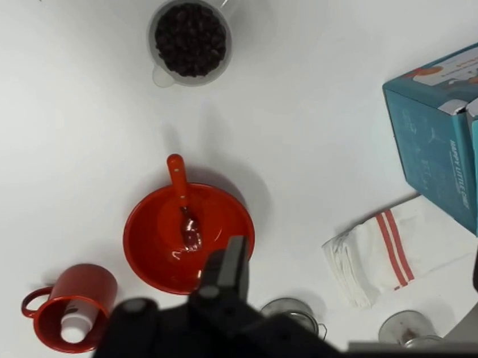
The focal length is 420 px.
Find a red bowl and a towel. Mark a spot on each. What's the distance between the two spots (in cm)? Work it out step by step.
Red bowl: pixel (167, 266), depth: about 56.6 cm
Towel: pixel (411, 239), depth: about 64.6 cm
Gap across the image: about 35.9 cm
Depth gap = 64.6 - 56.6 = 8.0 cm
Total distance = sqrt(gap across the image^2 + depth gap^2) = sqrt(35.9^2 + 8.0^2) = 36.8 cm
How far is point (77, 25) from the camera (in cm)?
44.6
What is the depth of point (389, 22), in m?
0.508
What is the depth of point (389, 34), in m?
0.514
